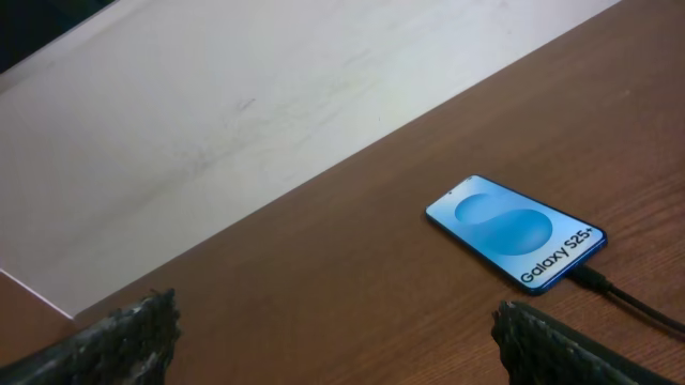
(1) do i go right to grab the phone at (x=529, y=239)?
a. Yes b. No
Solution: a
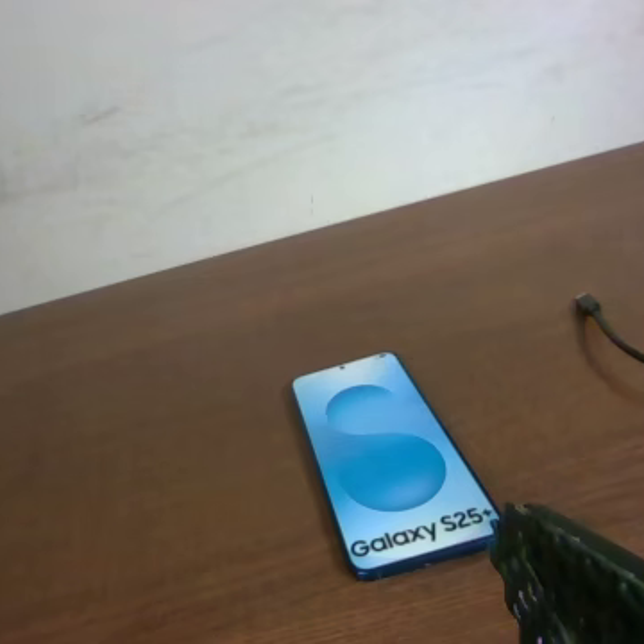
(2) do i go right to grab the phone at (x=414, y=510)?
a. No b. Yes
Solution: b
